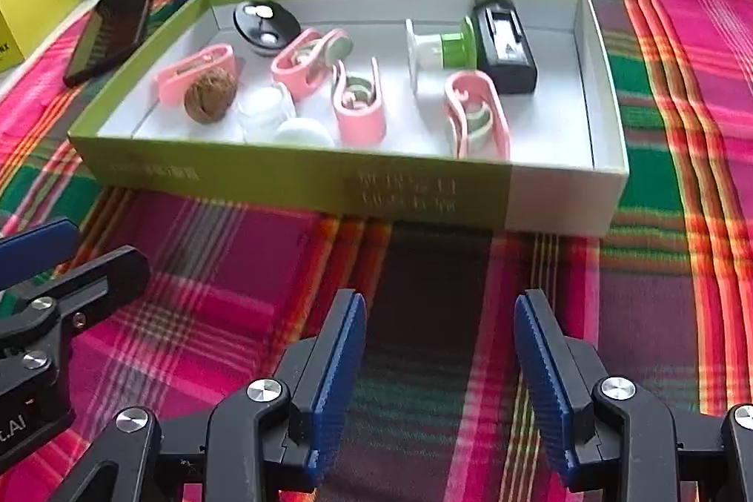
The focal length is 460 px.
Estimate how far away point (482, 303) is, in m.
0.147
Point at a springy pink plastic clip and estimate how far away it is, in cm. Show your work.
Pixel: (358, 104)
Endpoints: (333, 105), (383, 100)
Apparent size = sqrt((383 - 333)^2 + (105 - 100)^2) = 50 px
Physical size: about 2.1 cm
Depth = focal length * physical size / apparent size = 460 * 2.1 / 50 = 19.3 cm
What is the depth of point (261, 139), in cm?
19.3
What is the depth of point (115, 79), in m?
0.192
